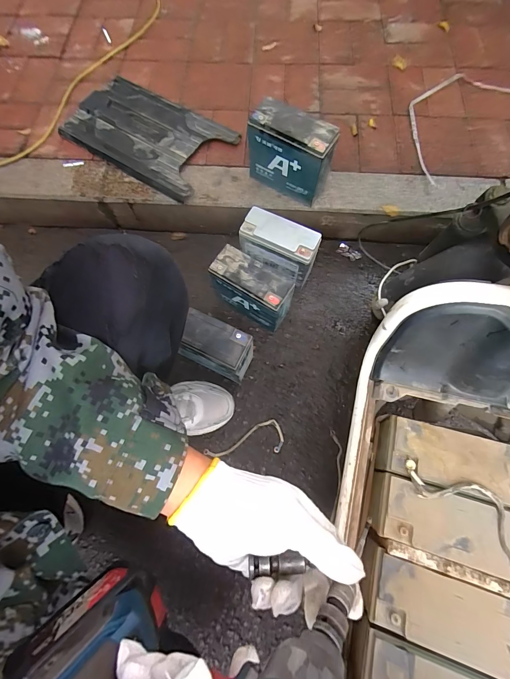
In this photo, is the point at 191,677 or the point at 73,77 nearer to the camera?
the point at 191,677

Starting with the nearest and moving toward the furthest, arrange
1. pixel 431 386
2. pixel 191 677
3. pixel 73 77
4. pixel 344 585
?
1. pixel 191 677
2. pixel 344 585
3. pixel 431 386
4. pixel 73 77

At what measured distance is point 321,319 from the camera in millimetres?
802

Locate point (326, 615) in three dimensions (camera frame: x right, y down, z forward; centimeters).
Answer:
(5.3, 20.3, 25.1)

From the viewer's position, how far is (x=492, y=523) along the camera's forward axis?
15.76 inches

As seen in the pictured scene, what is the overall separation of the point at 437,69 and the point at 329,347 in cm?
86.0

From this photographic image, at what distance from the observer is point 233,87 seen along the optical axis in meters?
0.781

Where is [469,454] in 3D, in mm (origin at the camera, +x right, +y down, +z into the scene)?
(284, 150, 430)

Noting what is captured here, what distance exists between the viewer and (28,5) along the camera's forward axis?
872 mm

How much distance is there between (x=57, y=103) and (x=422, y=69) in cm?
103.7

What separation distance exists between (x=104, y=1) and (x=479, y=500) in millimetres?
1547

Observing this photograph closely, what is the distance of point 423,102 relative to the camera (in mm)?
797

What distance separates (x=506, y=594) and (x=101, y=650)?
422 mm

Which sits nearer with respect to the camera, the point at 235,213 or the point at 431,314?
the point at 431,314

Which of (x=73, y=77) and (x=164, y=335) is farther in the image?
(x=73, y=77)

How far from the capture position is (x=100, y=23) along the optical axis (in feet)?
2.833

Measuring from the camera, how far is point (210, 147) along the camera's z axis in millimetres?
759

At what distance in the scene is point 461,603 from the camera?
15.22 inches

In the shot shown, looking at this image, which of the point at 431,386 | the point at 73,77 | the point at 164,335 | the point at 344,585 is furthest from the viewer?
the point at 73,77

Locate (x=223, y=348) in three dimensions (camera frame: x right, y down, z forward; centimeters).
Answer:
(-6.1, 1.5, 61.1)

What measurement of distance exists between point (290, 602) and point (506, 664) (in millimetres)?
285

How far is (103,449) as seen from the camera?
265 millimetres

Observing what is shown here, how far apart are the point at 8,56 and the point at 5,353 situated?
3.748ft
